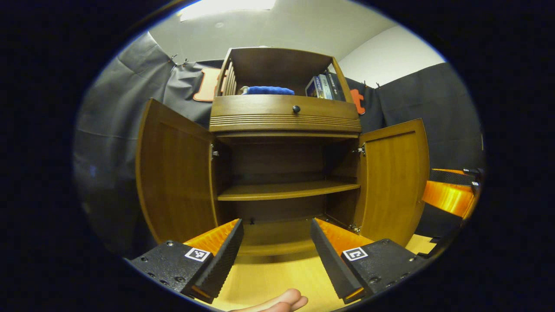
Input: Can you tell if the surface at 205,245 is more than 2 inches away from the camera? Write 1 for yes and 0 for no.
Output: 1
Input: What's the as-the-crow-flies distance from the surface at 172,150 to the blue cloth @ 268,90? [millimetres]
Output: Approximately 392 millimetres.
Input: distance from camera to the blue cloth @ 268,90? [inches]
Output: Approximately 17.6 inches.
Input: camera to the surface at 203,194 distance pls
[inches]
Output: Approximately 12.7 inches.
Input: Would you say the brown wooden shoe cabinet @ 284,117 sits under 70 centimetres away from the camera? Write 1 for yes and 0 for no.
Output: 1
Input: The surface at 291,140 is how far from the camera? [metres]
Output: Approximately 0.550 metres.
